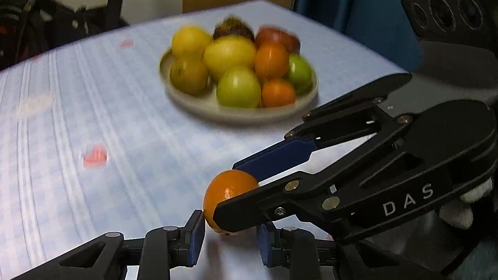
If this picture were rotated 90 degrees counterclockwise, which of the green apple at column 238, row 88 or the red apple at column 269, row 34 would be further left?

the red apple

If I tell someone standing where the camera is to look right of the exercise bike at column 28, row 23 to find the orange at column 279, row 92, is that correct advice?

yes

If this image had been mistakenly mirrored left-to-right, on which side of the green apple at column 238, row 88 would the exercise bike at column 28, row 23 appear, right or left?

right

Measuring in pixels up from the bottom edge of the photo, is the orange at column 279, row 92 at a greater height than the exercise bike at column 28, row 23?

no

